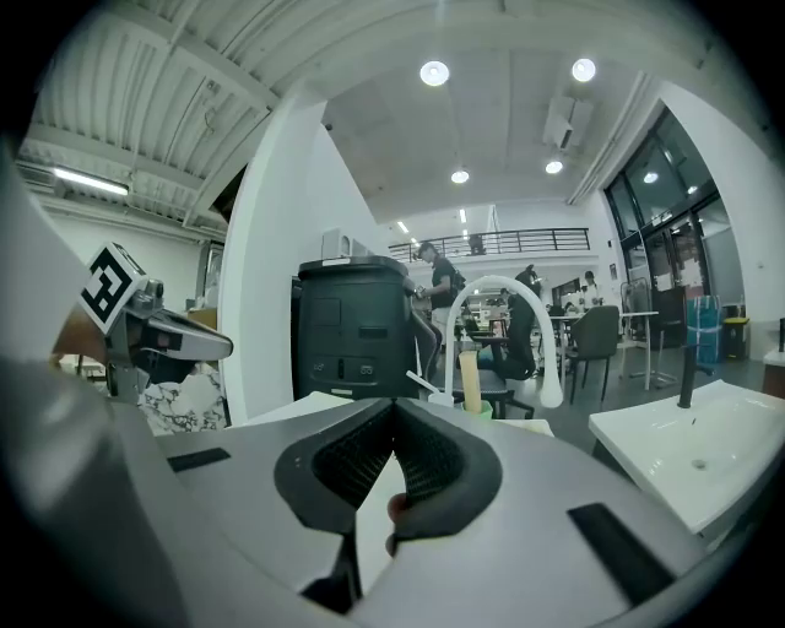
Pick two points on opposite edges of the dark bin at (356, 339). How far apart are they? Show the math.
Real span ≈ 52.8 cm
Opposite edges: (299, 327), (410, 327)
Apparent span = 410 - 299 = 111 px
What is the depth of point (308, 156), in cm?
84.6
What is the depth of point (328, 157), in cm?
233.3
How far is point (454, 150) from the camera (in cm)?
400.6
